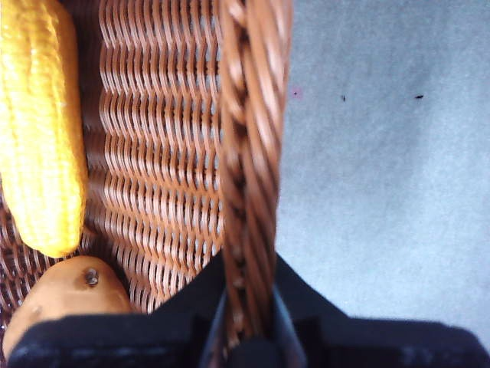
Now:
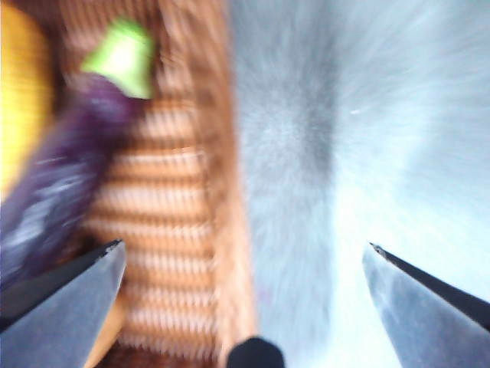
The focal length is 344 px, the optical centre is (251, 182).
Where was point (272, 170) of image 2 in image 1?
out of view
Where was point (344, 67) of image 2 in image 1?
out of view
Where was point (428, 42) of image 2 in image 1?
out of view
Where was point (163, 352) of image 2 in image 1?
on the gripper
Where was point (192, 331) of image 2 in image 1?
on the gripper
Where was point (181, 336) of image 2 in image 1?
on the gripper
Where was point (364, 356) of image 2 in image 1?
on the gripper
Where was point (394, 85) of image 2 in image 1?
out of view
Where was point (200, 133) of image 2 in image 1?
out of view
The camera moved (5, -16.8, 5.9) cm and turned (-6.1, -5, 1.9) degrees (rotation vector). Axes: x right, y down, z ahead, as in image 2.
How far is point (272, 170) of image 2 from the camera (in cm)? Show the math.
In image 1: out of view, so can't triangulate
Estimated depth ≈ 17.4 cm
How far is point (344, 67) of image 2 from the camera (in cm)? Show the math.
In image 1: out of view, so can't triangulate
Estimated depth ≈ 14.5 cm
